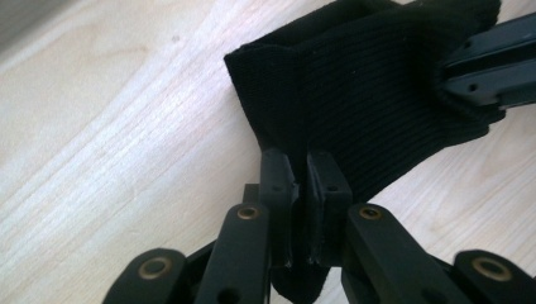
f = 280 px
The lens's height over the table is 5.3 inches.
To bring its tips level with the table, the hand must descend 1.0 inches.
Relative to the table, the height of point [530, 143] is 0.0 inches.
